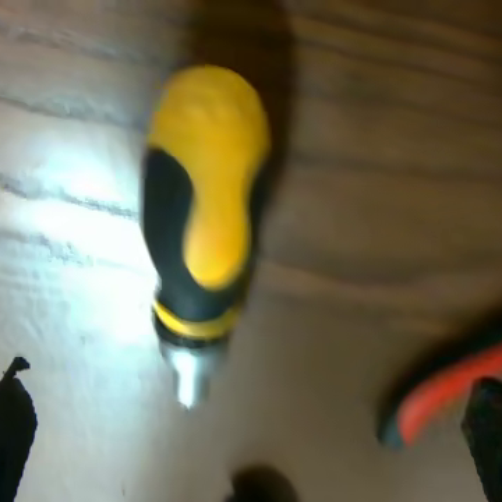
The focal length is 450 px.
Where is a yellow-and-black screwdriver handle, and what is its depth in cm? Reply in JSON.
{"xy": [208, 138], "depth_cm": 9.3}
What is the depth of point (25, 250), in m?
0.141
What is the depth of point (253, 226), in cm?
11.1
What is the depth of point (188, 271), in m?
0.110
